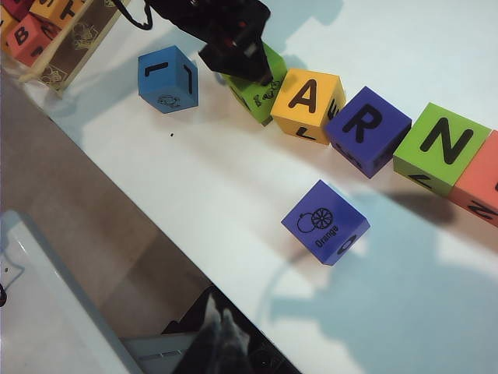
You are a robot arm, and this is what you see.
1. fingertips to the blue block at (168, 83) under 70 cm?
Yes
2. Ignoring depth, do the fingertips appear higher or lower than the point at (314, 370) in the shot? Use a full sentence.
The fingertips are higher in the shot.
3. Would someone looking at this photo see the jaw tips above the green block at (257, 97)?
No.
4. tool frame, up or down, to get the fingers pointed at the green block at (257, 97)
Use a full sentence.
In the end effector's frame, the vertical direction toward the green block at (257, 97) is down.
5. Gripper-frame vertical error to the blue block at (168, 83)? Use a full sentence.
In the gripper's frame, the vertical correction needed to align with the blue block at (168, 83) is 30 mm down.
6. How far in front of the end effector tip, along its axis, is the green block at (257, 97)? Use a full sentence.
The approach-axis offset between the TCP and the green block at (257, 97) is 287 mm.
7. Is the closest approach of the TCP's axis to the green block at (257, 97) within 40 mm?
Yes
